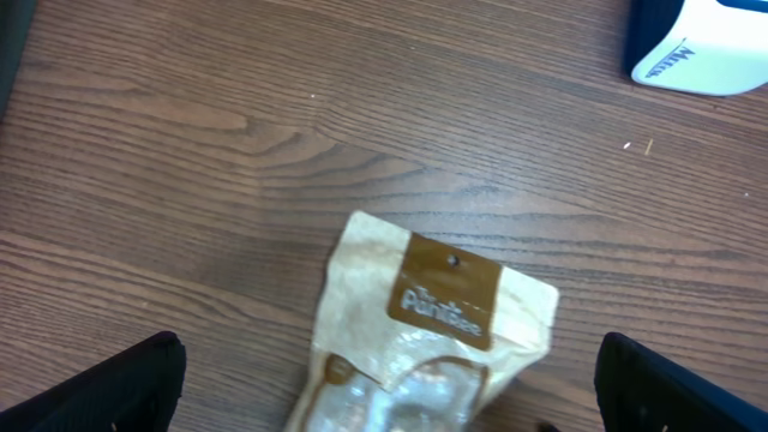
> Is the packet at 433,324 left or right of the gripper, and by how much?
That's 3.4 centimetres to the right.
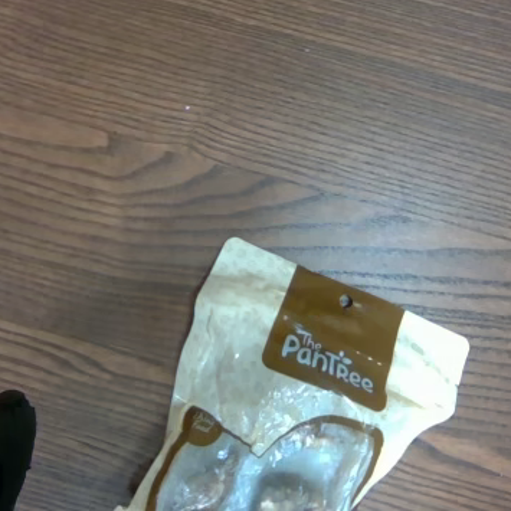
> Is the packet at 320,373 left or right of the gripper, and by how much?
That's 2.6 centimetres to the right.
